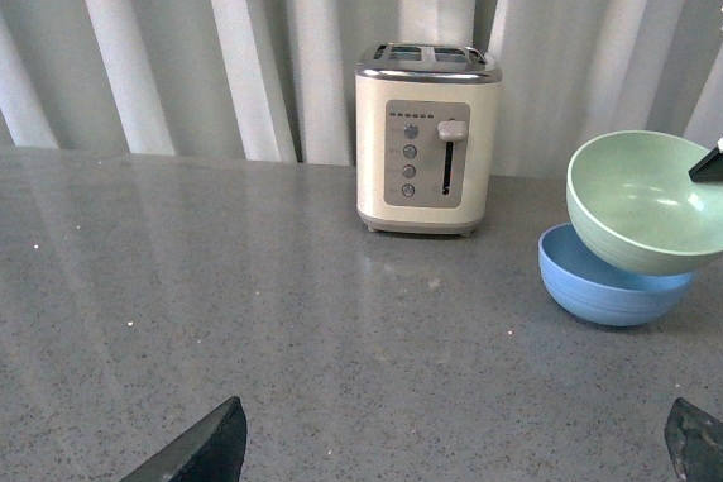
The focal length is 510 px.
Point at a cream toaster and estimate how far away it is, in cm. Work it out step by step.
Pixel: (425, 139)
Opposite edges: (356, 136), (493, 142)
Span in pixels = √((493 − 356)² + (142 − 136)²) = 137 px
True span ≈ 14.4 cm
Depth = focal length × true span ÷ span in pixels = 510 × 14.4 ÷ 137 = 53.6 cm
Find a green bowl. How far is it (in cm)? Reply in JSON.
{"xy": [657, 200], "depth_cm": 45.2}
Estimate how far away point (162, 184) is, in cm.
72.3
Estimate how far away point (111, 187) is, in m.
0.706
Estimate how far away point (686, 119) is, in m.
0.732
